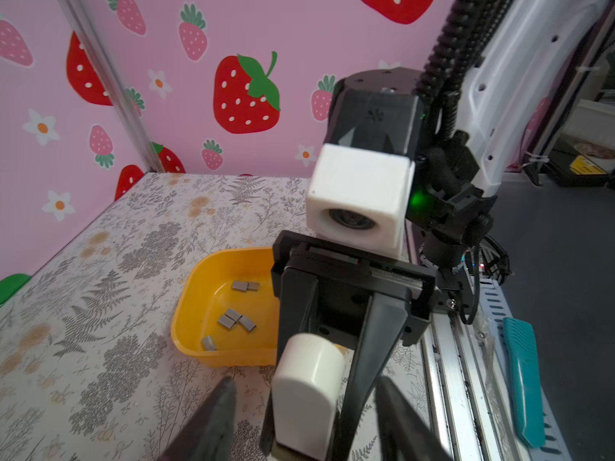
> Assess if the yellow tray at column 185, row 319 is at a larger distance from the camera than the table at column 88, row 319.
no
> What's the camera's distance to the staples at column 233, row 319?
39.2 cm
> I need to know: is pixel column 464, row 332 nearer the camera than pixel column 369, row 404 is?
no
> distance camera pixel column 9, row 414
32.6 cm
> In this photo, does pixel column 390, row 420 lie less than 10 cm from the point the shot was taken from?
yes
